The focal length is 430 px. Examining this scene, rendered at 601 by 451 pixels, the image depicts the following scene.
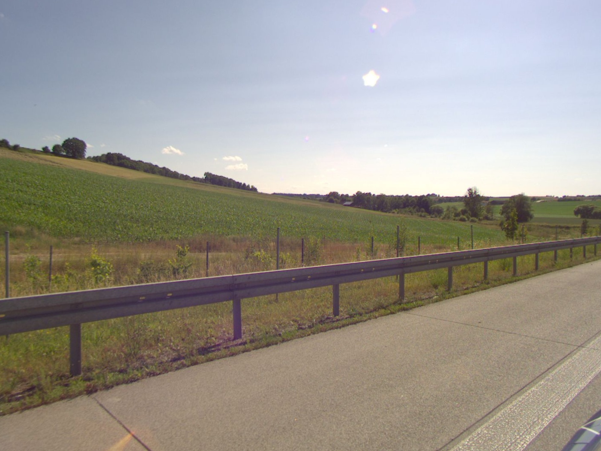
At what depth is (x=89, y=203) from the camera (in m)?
46.8

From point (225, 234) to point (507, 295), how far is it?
112ft

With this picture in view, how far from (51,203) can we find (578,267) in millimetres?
43400

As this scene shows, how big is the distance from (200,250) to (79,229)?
9323 millimetres

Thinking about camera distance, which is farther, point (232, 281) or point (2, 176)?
point (2, 176)

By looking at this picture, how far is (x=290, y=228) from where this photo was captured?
188 ft

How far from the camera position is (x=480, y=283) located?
10.4 m

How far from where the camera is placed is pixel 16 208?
3706 centimetres

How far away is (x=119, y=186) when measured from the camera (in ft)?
240

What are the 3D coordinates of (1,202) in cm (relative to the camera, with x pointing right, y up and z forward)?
(-2875, 211, 3805)

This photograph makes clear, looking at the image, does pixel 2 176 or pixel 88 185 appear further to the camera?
pixel 88 185

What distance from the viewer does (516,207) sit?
115ft

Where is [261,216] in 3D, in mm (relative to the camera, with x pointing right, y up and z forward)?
(-6339, 1437, 67133)

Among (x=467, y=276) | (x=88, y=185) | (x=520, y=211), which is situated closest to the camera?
(x=467, y=276)

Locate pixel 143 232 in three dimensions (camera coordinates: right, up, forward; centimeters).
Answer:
(-1303, -56, 3399)

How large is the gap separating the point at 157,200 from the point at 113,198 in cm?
725

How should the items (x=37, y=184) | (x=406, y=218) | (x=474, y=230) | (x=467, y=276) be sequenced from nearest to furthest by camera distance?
(x=467, y=276) < (x=474, y=230) < (x=406, y=218) < (x=37, y=184)

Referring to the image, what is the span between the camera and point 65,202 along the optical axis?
44308 millimetres

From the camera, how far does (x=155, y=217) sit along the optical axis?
44.6 metres

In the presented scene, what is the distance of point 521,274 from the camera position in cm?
1206

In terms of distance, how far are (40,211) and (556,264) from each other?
38.0m

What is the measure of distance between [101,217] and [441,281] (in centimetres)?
3527

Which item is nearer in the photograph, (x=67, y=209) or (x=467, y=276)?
(x=467, y=276)
